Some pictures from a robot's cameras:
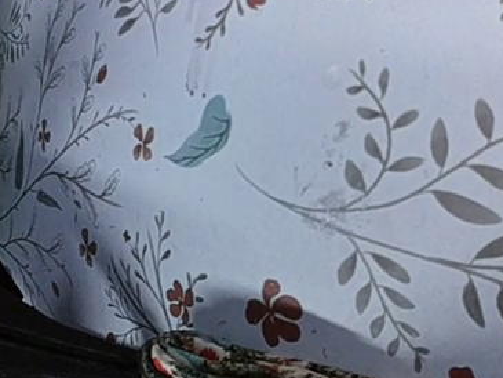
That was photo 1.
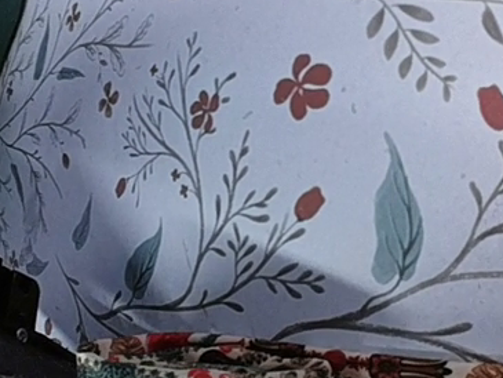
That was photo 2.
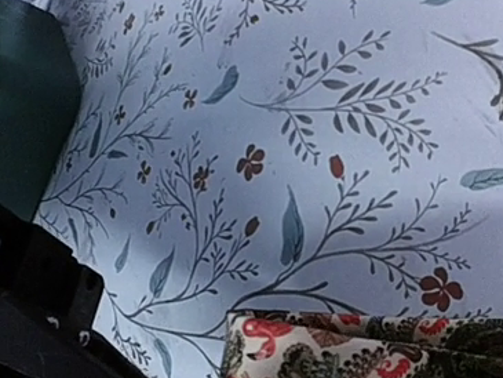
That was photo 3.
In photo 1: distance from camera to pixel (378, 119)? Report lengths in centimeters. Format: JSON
{"estimate_cm": 9.0}

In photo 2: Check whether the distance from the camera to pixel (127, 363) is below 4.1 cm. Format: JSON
{"estimate": false}

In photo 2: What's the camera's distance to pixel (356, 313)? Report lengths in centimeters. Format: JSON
{"estimate_cm": 10.3}

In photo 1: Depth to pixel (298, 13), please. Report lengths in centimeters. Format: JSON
{"estimate_cm": 10.2}

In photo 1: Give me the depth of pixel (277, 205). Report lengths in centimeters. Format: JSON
{"estimate_cm": 10.8}

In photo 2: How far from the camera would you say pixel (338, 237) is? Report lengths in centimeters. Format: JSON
{"estimate_cm": 10.7}

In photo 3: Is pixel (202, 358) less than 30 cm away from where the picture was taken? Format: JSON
{"estimate": true}

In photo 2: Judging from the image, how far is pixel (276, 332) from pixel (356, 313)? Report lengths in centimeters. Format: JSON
{"estimate_cm": 2.5}

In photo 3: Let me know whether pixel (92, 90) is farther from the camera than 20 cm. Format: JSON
{"estimate": true}

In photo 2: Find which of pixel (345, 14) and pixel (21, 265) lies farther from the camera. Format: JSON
{"estimate": "pixel (21, 265)"}

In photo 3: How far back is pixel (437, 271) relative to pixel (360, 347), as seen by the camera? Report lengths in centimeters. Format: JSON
{"estimate_cm": 4.3}

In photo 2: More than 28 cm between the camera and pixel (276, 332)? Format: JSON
{"estimate": false}

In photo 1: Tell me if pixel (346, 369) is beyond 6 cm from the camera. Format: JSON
{"estimate": true}

